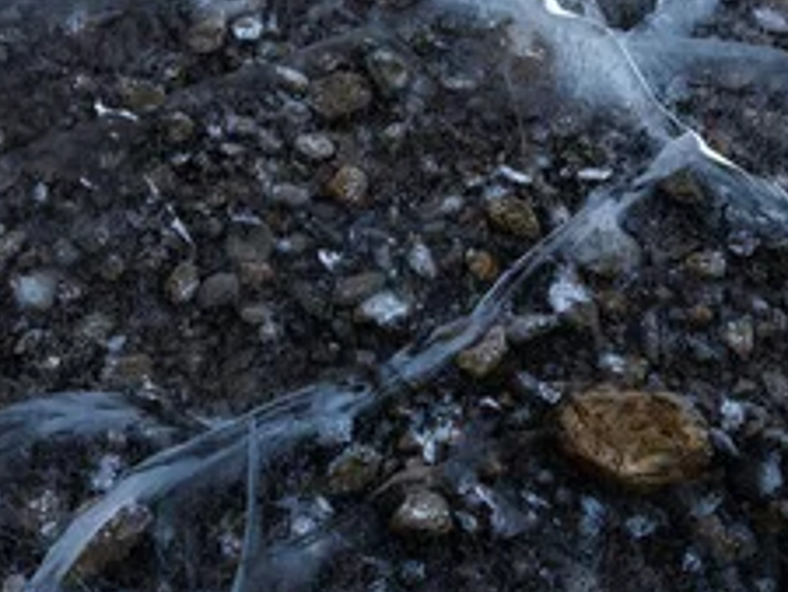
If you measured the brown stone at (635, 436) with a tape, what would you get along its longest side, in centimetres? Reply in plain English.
I'd guess 10.4 cm.
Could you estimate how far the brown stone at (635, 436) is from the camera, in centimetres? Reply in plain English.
Approximately 109.9 cm.
